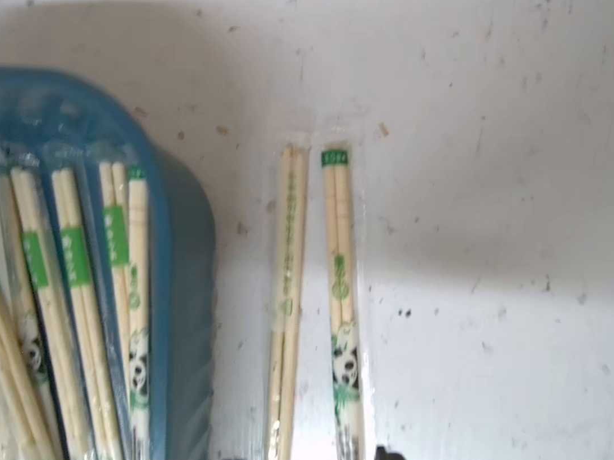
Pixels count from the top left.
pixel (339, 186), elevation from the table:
0.00 m
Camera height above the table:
0.17 m
